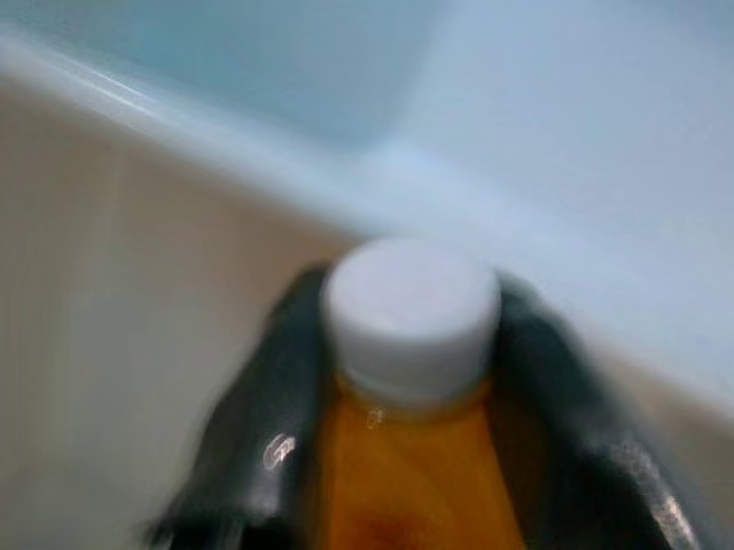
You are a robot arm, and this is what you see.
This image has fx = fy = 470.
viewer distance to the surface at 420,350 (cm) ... 6.7
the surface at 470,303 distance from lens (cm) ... 6.9
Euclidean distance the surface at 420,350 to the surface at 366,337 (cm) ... 0.8
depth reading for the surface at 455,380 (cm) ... 7.0
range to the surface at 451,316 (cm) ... 6.9
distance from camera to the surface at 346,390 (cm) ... 7.3
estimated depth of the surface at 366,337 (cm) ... 6.8
